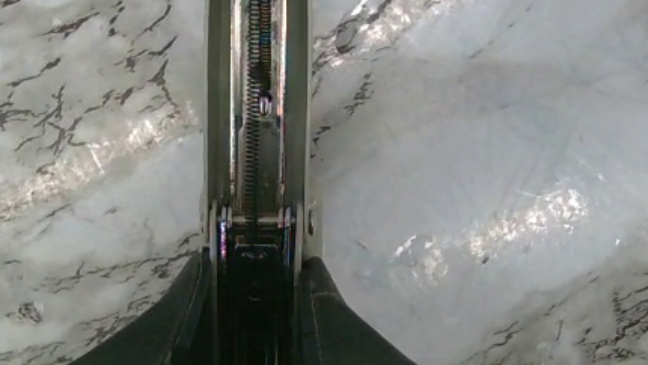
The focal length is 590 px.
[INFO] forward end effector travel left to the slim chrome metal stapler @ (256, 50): 21 mm
